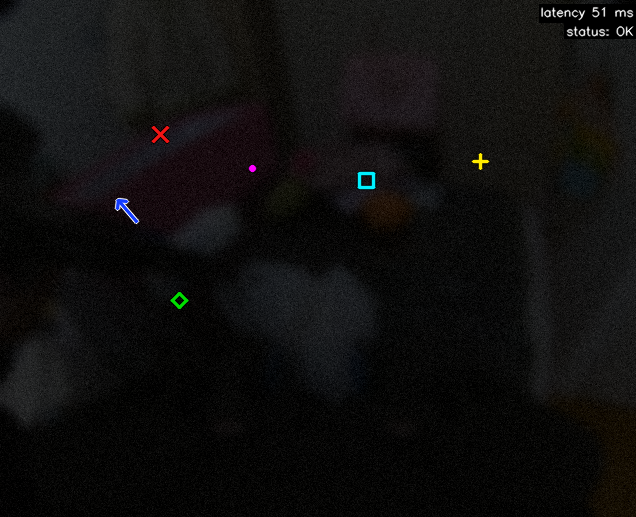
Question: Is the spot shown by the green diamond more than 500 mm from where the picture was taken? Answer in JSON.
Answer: {"estimate": false}

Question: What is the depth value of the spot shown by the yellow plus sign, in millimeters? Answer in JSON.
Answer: {"estimate_mm": 930}

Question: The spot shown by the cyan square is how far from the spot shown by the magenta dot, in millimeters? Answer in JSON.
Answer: {"estimate_mm": 180}

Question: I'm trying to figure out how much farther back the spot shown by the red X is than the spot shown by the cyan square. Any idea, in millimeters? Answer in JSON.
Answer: {"estimate_mm": 138}

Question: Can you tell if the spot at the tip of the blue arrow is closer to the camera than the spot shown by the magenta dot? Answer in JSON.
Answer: {"estimate": true}

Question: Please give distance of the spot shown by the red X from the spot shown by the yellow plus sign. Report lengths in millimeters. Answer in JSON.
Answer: {"estimate_mm": 1043}

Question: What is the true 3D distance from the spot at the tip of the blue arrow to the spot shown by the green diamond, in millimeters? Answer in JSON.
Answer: {"estimate_mm": 114}

